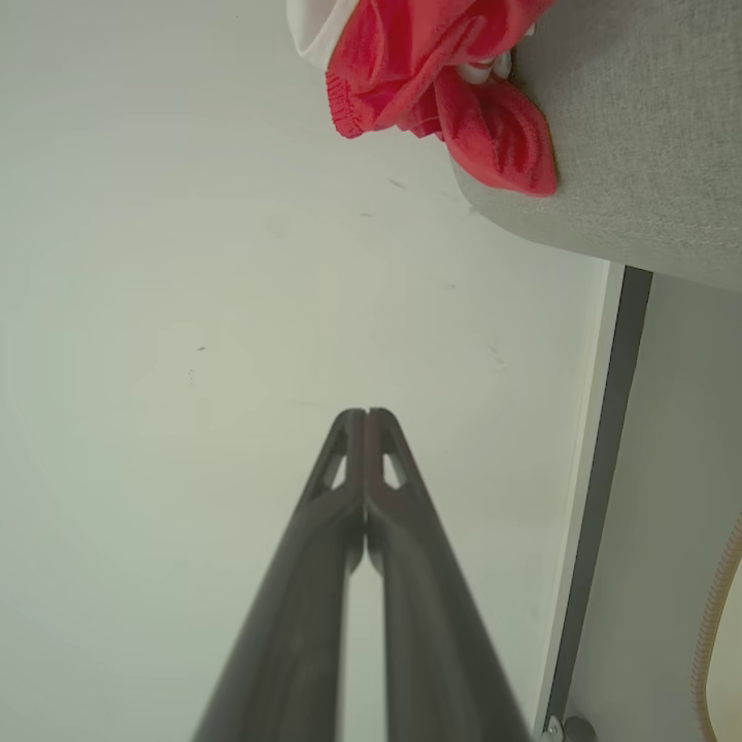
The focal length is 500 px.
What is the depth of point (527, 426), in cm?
72.8
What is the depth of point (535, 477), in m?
0.769
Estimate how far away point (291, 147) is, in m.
0.539
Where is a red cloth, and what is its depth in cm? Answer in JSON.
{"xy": [397, 86], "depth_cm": 21.8}
